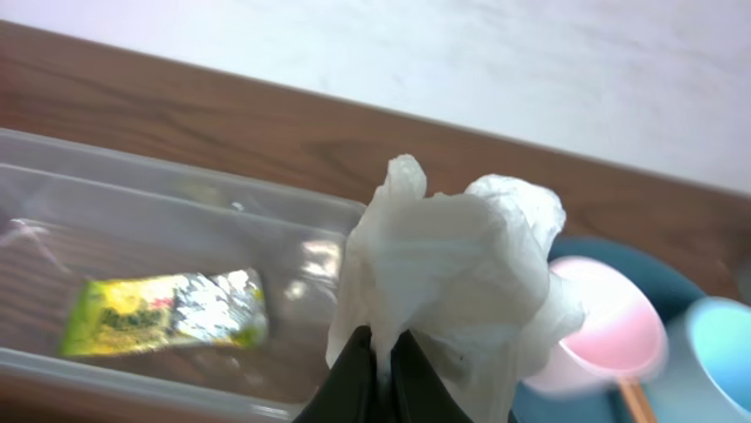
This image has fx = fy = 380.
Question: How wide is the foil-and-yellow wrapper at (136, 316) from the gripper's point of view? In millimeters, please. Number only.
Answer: 51

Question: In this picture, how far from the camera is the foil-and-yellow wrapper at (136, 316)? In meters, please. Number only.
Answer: 0.267

